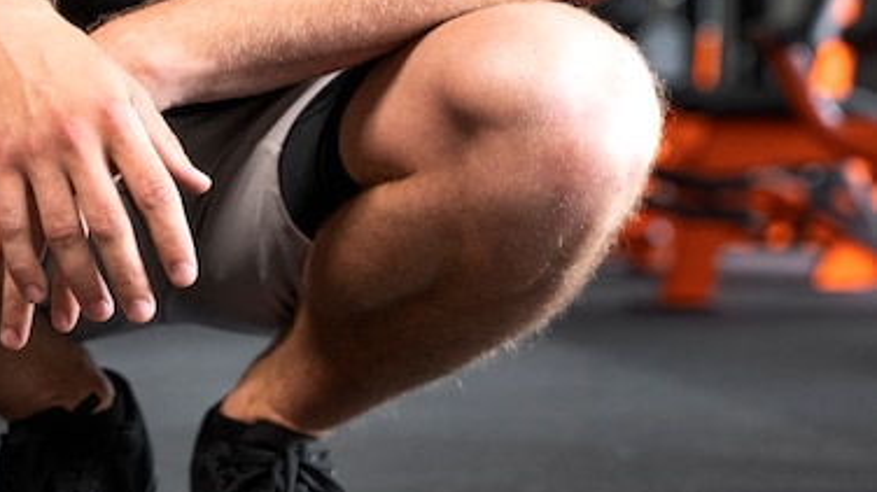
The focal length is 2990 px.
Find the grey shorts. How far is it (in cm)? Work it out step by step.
Pixel: (246, 199)
Opposite edges: (96, 334), (362, 68)
Size in the image = sqrt((362 - 96)^2 + (334 - 68)^2) = 376 px
Real size ≈ 23.7 cm
Depth = focal length * real size / size in the image = 2990 * 23.7 / 376 = 188.5 cm
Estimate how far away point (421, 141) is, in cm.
174.5
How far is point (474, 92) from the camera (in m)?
1.706
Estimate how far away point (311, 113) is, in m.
1.861
